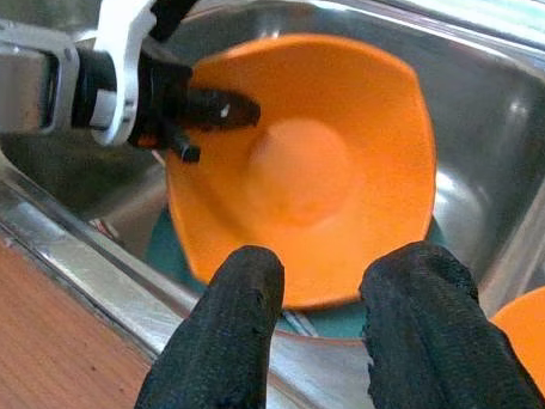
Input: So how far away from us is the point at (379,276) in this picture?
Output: about 3.6 in
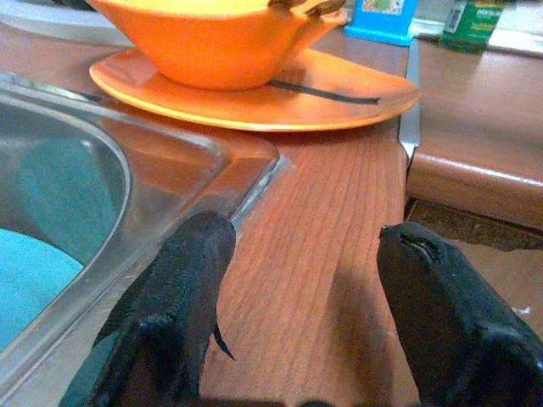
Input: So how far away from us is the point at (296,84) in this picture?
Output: about 10.9 in
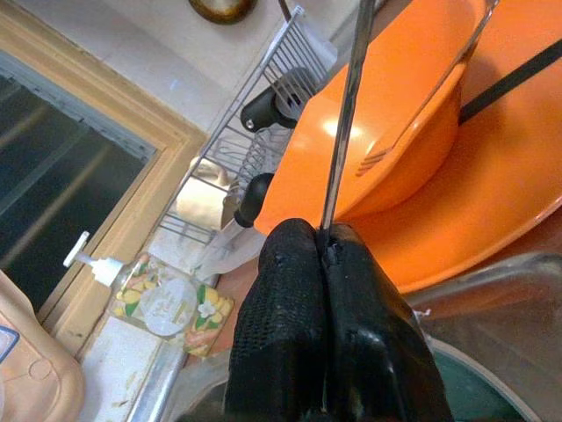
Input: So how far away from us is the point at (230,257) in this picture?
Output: about 18.2 in
